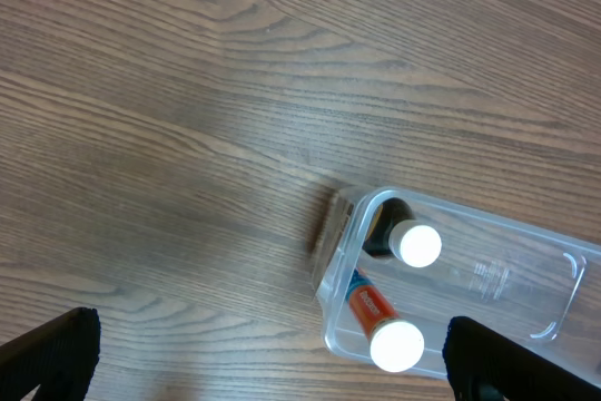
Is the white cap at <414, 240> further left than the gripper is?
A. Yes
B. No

B. No

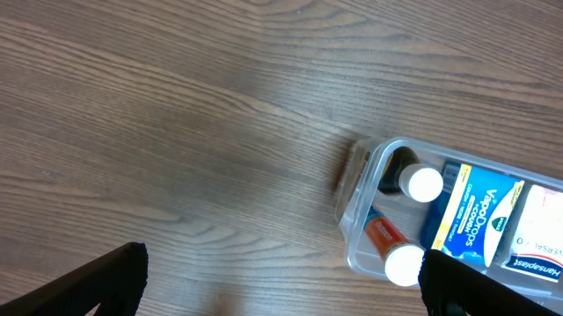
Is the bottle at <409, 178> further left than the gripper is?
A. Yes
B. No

B. No

